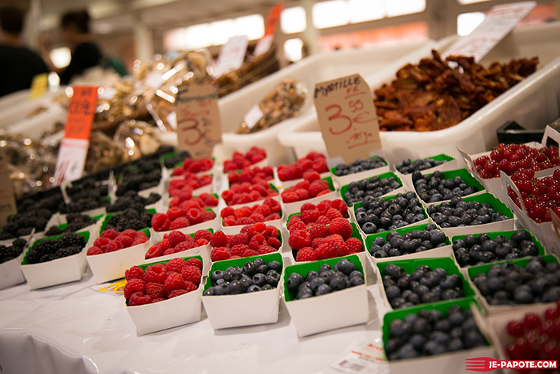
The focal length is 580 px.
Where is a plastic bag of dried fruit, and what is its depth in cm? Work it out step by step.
Pixel: (275, 107)
Endpoints: (238, 133), (303, 86)
Size in pixels = sqrt((303 - 238)^2 + (133 - 86)^2) = 80 px
Physical size: about 17.6 cm
Depth = focal length * physical size / size in pixels = 580 * 17.6 / 80 = 127.6 cm
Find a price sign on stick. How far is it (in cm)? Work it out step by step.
Pixel: (76, 134)
Endpoints: (59, 185), (88, 86)
Size in pixels = sqrt((88 - 59)^2 + (185 - 86)^2) = 103 px
Physical size: about 22.4 cm
Depth = focal length * physical size / size in pixels = 580 * 22.4 / 103 = 126.1 cm
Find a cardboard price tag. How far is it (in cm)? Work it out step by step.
Pixel: (347, 117)
Endpoints: (336, 79), (358, 157)
Size in pixels = sqrt((358 - 336)^2 + (157 - 79)^2) = 81 px
Physical size: about 13.6 cm
Depth = focal length * physical size / size in pixels = 580 * 13.6 / 81 = 97.4 cm
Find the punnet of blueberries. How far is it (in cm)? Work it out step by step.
Pixel: (432, 333)
Endpoints: (385, 344), (477, 326)
Size in pixels = sqrt((477 - 385)^2 + (344 - 326)^2) = 94 px
Physical size: about 9.5 cm
Depth = focal length * physical size / size in pixels = 580 * 9.5 / 94 = 58.6 cm
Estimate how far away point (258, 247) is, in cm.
76.9
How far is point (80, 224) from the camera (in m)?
0.940
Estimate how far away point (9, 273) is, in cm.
88.5
